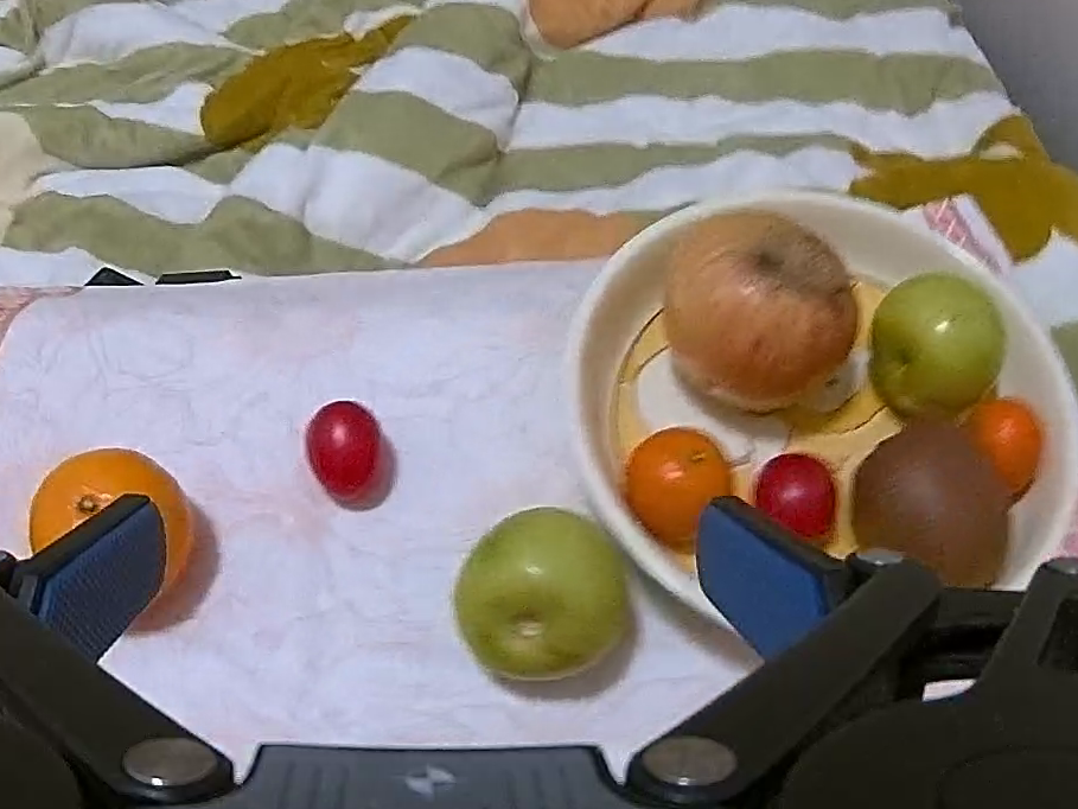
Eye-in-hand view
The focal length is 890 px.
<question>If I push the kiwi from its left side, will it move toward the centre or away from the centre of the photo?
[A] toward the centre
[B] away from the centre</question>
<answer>[B]</answer>
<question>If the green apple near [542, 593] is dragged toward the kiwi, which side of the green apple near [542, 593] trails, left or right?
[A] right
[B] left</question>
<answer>[B]</answer>
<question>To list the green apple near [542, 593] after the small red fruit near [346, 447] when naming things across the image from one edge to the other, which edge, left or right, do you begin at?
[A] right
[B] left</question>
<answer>[B]</answer>
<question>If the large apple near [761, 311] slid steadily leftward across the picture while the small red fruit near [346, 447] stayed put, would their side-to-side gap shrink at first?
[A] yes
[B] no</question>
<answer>[A]</answer>
